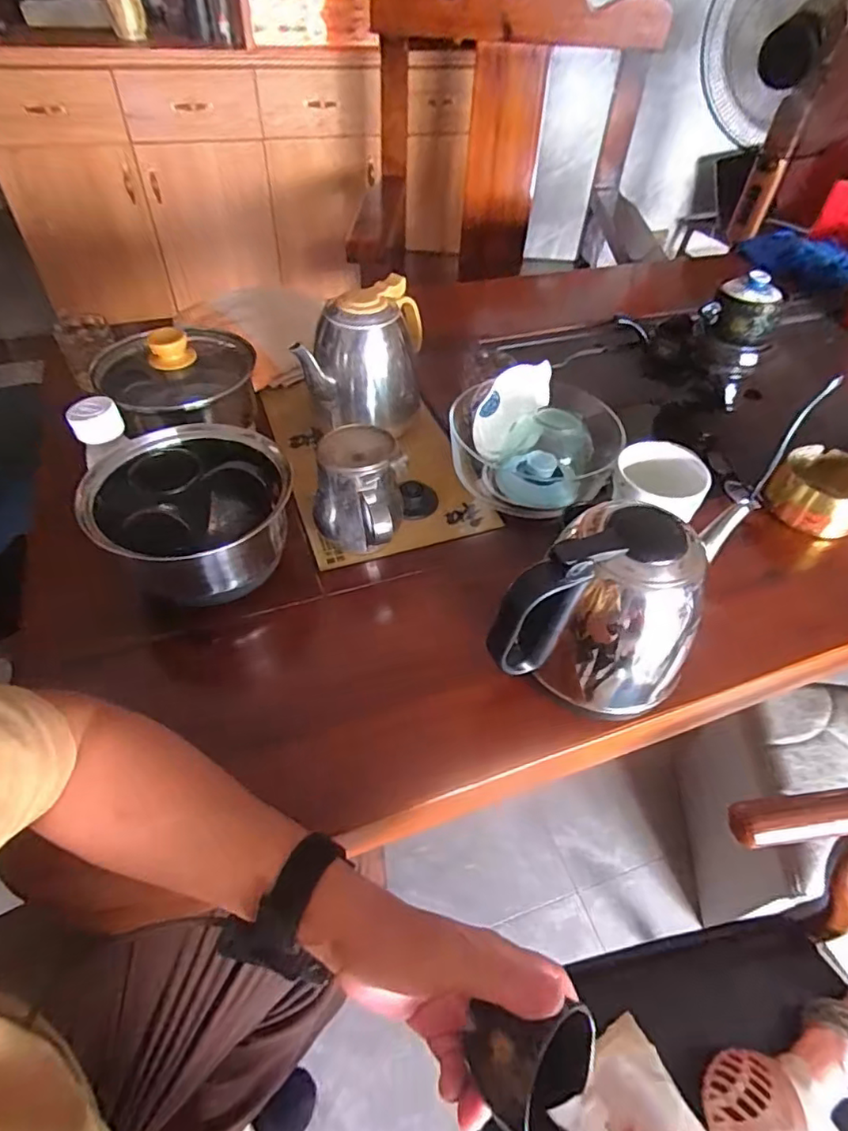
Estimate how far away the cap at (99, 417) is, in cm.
51.9
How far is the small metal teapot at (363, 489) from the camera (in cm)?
53.0
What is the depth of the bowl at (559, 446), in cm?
59.6
